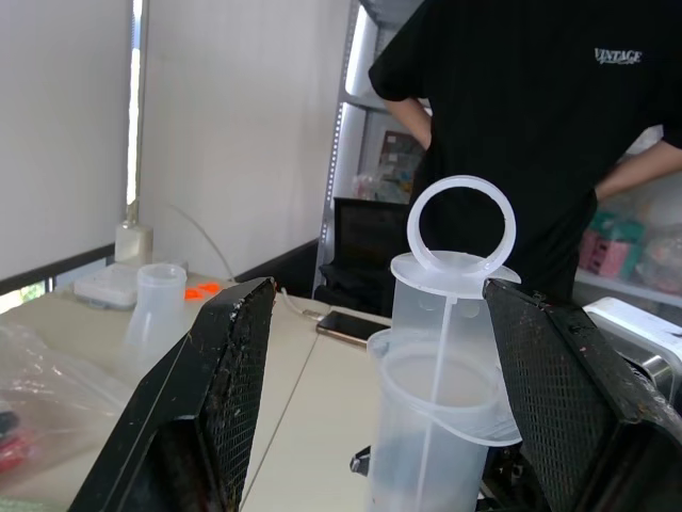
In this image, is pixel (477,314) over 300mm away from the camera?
No.

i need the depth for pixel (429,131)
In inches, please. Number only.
36.4

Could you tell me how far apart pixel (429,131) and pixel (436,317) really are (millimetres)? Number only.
864

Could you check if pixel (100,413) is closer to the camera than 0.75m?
Yes.

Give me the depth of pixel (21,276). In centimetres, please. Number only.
76.0

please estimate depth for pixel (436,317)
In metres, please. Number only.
0.129

